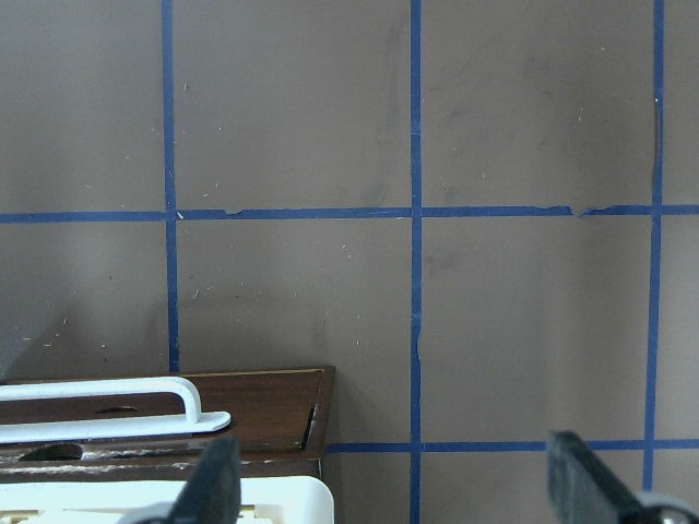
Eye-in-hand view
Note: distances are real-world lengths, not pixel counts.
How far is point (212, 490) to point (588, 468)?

~9.0 centimeters.

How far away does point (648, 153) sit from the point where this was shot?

~50.2 centimeters.

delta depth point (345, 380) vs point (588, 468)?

~39.8 centimeters.

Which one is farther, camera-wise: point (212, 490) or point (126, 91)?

Point (126, 91).

